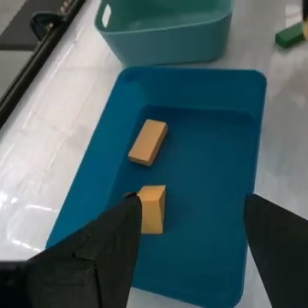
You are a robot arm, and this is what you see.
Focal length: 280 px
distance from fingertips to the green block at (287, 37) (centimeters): 40.0
